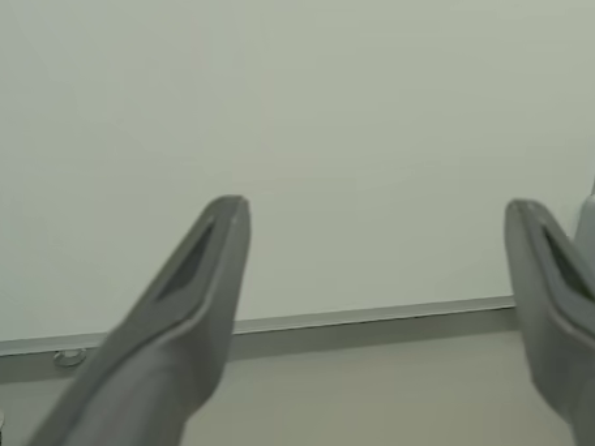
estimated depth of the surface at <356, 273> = 80.7 centimeters
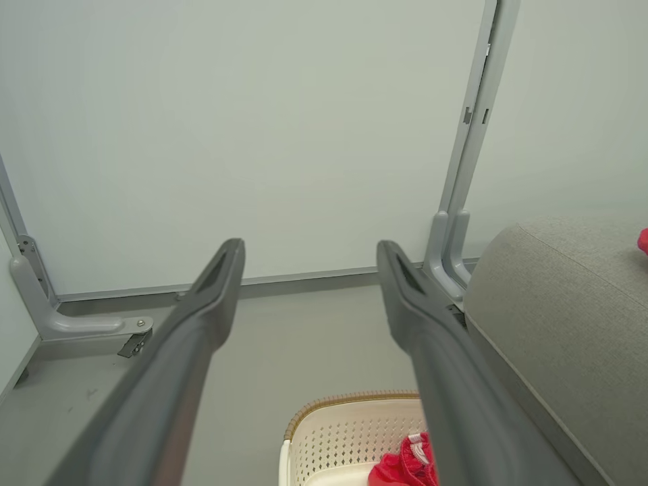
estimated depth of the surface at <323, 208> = 78.5 centimeters
